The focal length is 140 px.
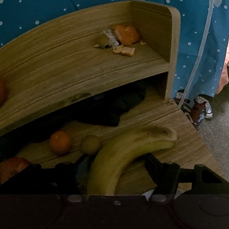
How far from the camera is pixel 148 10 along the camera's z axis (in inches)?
5.84

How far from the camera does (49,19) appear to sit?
0.17 metres

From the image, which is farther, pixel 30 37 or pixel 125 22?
pixel 125 22

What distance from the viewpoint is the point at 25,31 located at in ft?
0.55

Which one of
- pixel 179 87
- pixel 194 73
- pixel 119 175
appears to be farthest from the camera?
pixel 179 87

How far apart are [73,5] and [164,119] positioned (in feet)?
0.74

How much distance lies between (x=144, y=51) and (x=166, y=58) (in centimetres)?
3.4

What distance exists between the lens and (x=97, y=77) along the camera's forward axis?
164mm

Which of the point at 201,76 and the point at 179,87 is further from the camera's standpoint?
the point at 179,87

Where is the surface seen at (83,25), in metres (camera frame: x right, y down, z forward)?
(-0.049, -0.137, 0.187)

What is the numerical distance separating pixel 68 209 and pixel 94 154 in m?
0.12

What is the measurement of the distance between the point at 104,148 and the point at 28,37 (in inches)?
7.82

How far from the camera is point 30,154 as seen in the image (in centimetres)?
19.0

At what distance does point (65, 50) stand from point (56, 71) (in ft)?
0.16

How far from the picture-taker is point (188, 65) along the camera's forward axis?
0.899ft

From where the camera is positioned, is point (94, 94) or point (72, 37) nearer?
point (94, 94)

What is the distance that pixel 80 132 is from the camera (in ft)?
0.66

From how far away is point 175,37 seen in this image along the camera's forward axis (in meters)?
0.14

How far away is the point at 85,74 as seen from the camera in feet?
0.56

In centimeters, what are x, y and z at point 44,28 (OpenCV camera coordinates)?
(-10.4, -13.1, 16.8)

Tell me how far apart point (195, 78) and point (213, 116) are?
92.6 cm

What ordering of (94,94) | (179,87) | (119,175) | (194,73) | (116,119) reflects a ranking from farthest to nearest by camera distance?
(179,87)
(194,73)
(116,119)
(94,94)
(119,175)

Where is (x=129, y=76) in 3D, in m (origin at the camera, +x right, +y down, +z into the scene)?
(0.017, -0.044, 0.162)
